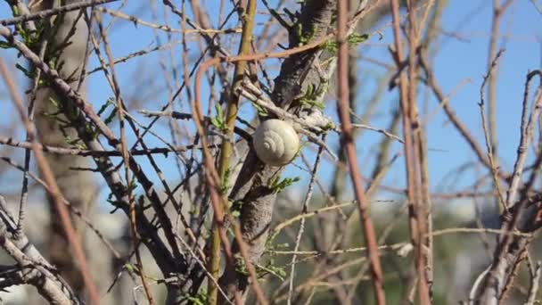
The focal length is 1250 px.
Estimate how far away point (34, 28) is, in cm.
44.9
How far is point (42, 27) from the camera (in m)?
0.45
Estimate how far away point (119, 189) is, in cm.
44.6
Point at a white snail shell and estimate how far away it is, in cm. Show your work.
Pixel: (275, 142)
Opposite edges: (259, 125), (291, 159)
Apparent size = √((291 − 259)² + (159 − 125)²) = 47 px
Physical size ≈ 1.5 cm
Depth = focal length × physical size / apparent size = 1250 × 1.5 / 47 = 39.9 cm
